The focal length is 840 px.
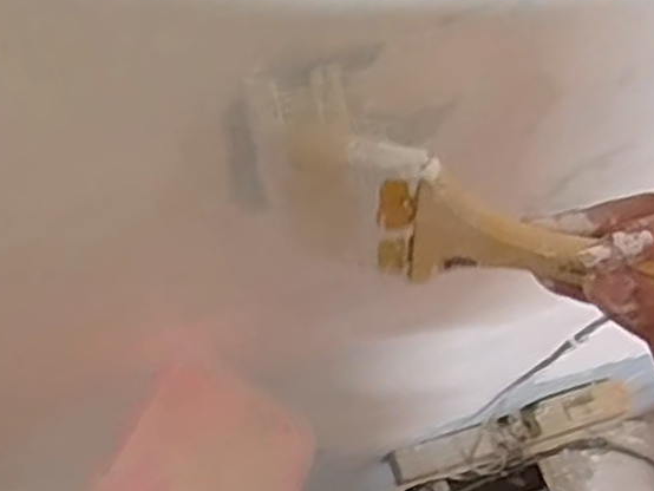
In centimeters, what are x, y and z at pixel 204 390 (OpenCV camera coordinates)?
(-8.0, 9.4, 53.6)

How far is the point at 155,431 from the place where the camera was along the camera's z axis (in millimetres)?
541

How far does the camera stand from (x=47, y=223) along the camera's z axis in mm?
383

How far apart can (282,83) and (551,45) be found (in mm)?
130

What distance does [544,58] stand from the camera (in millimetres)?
404

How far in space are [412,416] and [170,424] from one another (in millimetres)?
500

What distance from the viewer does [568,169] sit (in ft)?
1.705

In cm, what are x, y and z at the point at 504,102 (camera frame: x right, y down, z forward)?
(8.4, -6.8, 42.0)

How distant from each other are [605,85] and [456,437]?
0.740 meters

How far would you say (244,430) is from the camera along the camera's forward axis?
0.538 meters

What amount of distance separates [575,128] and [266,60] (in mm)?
214

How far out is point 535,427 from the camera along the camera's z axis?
1096 millimetres

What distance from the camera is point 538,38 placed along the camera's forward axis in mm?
385

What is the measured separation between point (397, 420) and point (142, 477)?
1.657 ft

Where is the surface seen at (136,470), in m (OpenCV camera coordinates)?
(-0.126, 0.148, 0.535)

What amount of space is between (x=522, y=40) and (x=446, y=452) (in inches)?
32.20

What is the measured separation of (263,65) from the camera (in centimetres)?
33.5

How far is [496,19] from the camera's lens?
362 mm
